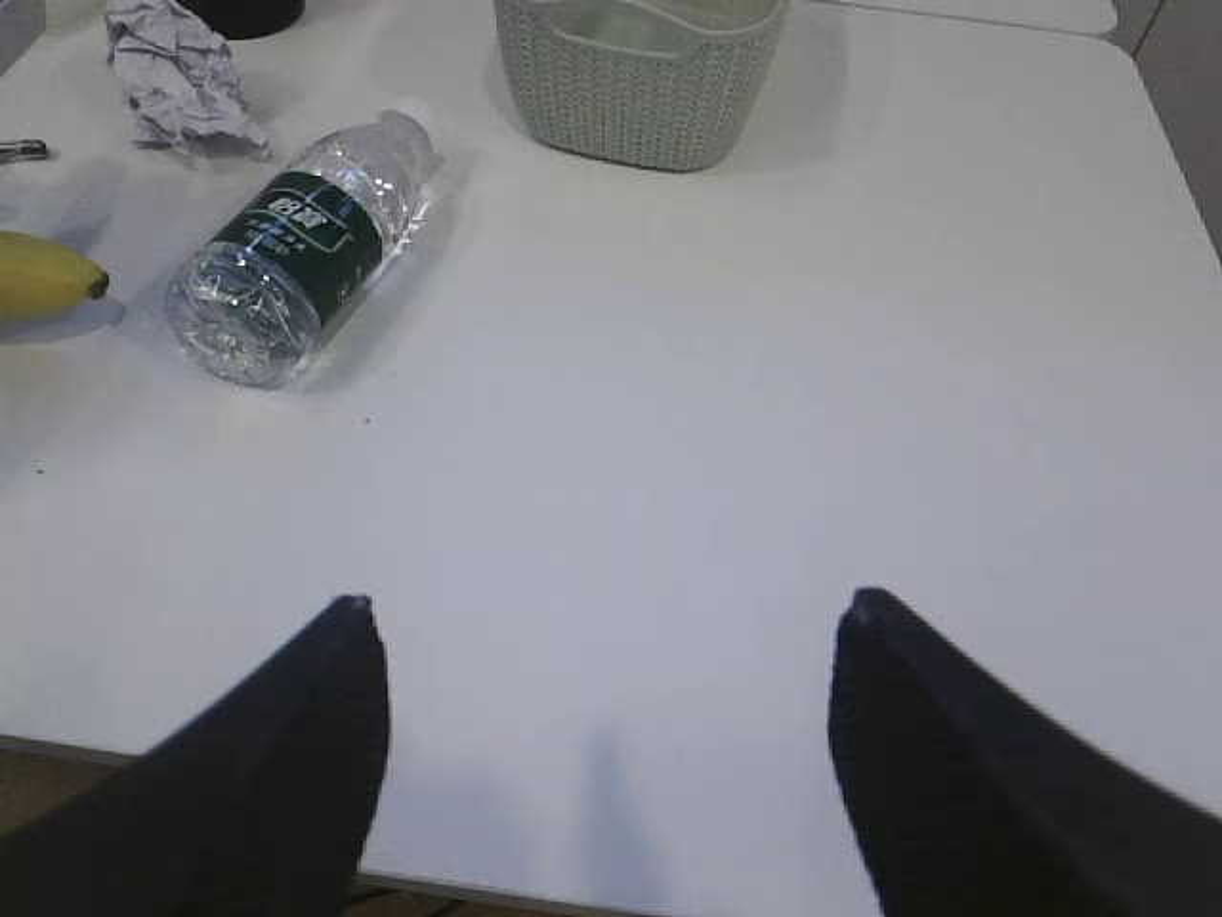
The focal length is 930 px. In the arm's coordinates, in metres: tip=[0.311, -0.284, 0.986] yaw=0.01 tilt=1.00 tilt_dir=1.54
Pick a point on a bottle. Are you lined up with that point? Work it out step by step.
Bottle: at (252, 304)
Where the gripper would land if lowered vertically: (555, 870)
Gap right in the image ≈ -0.127 m
Gap up in the image ≈ 0.207 m
Image right, in the arm's axes = (cos(yaw), sin(yaw)) = (cos(0.01), sin(0.01)) = (1.000, 0.010)
Image up, in the arm's axes = (-sin(yaw), cos(yaw)) = (-0.010, 1.000)
Move = gap right × image right + gap up × image up = -0.127 × (1.000, 0.010) + 0.207 × (-0.010, 1.000) = (-0.129, 0.206) m
Goal = tip + move = (0.311, -0.284) + (-0.129, 0.206) = (0.182, -0.078) m
Length of the move = √((-0.129)² + 0.206²) = 0.243 m
Lined up (within 0.02 m)? 0.243 ≥ 0.02, so no
